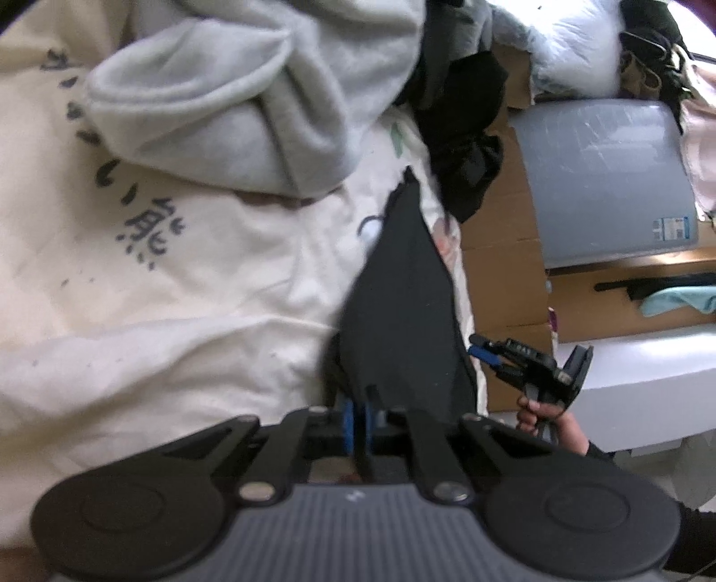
depth of the cream bedding seen at (179, 291): 0.107 m
the cream bedding seen at (179, 291) to the point at (573, 146) straight line: 0.910 m
3D dist the point at (126, 359) to the point at (86, 191): 0.057 m
the point at (573, 146) depth value: 0.627 m
depth excess of the point at (555, 389) over the point at (86, 191): 0.313 m
the point at (442, 181) distance from lens: 0.506 m
depth to the point at (126, 359): 0.070 m
